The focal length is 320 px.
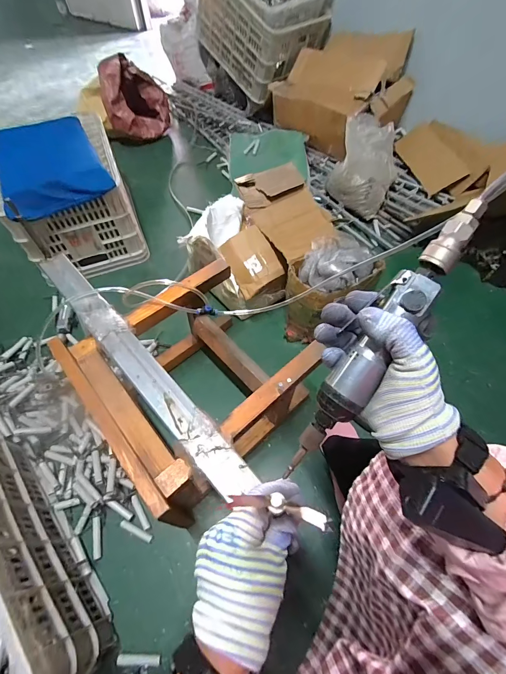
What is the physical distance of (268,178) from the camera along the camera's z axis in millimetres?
911

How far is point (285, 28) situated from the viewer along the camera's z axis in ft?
4.279

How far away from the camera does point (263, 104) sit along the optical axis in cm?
147.0

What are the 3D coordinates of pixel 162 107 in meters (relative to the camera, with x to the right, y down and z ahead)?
(-0.455, -1.152, 1.587)

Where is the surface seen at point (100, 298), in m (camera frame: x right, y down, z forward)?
(-0.313, -0.079, 0.648)

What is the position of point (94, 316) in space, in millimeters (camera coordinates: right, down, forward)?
(-309, -40, 615)

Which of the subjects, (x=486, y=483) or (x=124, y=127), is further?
(x=124, y=127)

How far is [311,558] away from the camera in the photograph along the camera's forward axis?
0.630 m

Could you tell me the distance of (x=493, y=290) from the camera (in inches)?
40.43

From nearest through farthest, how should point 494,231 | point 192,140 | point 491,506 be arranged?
point 491,506, point 494,231, point 192,140

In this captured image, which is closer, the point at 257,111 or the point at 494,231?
the point at 494,231

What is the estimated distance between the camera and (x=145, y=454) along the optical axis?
516 millimetres

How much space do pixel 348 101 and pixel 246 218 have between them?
662 millimetres

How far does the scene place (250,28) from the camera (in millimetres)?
1303

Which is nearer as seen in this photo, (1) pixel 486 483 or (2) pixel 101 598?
(1) pixel 486 483

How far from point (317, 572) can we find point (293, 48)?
1.871 metres

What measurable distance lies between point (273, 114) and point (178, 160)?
49.0 centimetres

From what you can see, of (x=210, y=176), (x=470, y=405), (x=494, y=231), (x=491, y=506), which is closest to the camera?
(x=491, y=506)

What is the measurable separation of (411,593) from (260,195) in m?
0.889

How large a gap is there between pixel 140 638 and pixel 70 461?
0.377 m

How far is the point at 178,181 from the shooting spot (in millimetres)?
1413

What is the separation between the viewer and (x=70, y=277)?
68.1cm

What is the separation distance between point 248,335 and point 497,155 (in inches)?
38.42
